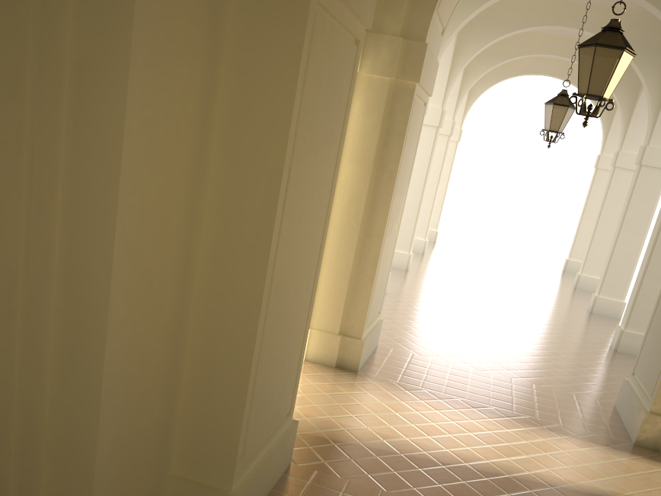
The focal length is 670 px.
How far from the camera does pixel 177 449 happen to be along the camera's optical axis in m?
4.37

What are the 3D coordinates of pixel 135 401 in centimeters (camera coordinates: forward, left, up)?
(369, 111, -86)

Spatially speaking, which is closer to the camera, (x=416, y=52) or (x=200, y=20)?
(x=200, y=20)

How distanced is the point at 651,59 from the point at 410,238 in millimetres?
6552

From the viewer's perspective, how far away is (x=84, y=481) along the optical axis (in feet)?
11.1

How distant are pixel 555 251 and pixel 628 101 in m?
12.1

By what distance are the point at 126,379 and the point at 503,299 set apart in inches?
533

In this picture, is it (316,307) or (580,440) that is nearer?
(580,440)

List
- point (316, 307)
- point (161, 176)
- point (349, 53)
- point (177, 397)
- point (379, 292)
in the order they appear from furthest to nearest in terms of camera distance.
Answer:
point (379, 292), point (316, 307), point (349, 53), point (177, 397), point (161, 176)

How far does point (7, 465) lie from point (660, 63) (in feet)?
53.3

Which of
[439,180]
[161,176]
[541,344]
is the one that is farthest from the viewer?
[439,180]

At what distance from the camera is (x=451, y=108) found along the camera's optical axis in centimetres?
2065

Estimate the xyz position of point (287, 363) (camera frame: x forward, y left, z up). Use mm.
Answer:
(5061, 331, -884)

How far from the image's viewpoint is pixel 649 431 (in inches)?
309

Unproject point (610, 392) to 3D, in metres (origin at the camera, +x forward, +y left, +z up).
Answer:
(9.91, -4.23, -2.17)

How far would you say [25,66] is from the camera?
2.93 metres

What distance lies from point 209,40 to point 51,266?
1.47 metres

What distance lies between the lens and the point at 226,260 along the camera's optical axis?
13.6 feet

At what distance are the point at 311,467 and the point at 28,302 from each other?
338 centimetres

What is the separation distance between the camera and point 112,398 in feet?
11.2

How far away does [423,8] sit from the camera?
8103 millimetres

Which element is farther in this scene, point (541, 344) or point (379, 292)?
point (541, 344)

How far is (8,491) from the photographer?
3230 mm
